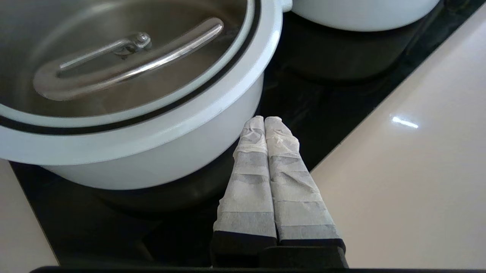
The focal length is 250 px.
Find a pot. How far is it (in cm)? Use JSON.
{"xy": [363, 15], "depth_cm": 36.9}
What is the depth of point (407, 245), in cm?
25.6
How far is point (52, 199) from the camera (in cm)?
27.8
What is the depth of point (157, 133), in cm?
18.0
